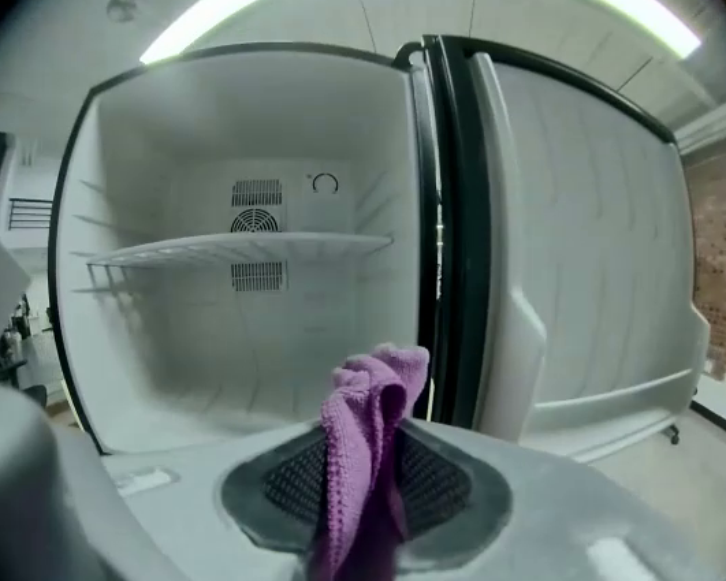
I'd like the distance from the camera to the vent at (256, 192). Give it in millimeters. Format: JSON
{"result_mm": 323}
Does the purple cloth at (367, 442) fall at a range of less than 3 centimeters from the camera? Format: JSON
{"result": false}
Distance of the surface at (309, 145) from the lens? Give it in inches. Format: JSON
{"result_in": 12.0}
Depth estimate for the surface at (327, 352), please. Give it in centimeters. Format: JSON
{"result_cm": 35.3}
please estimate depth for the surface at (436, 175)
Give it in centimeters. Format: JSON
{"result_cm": 16.1}
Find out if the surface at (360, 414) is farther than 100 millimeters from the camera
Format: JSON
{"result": false}
